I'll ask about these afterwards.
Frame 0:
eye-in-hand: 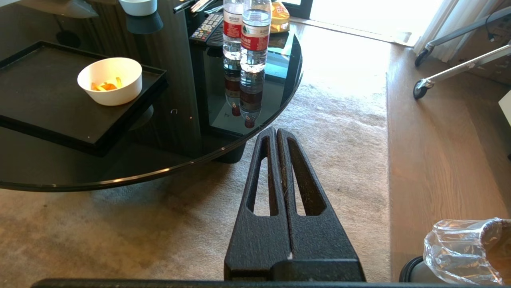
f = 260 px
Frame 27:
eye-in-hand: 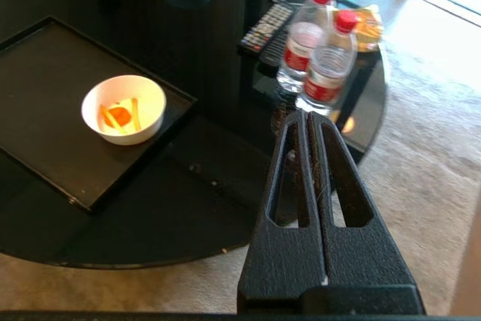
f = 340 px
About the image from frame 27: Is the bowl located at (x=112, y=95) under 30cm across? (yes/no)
Yes

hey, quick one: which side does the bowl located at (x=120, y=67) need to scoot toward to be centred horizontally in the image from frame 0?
right

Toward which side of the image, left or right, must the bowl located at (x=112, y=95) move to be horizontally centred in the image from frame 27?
right

